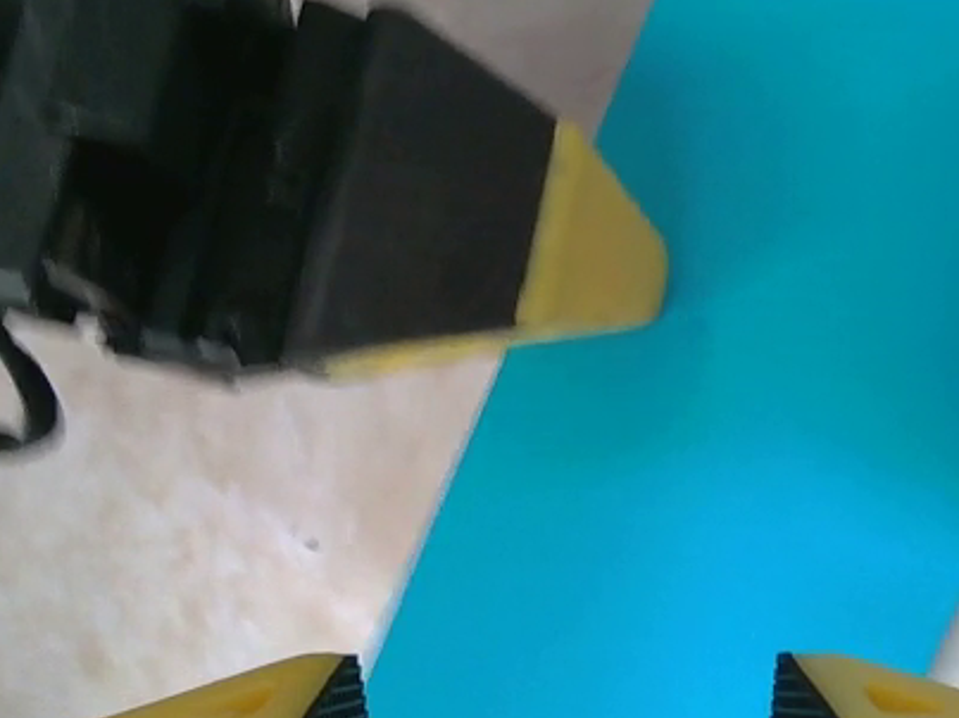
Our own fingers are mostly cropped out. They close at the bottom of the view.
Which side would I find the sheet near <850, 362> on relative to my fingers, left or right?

right

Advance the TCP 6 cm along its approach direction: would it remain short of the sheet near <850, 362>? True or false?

True.

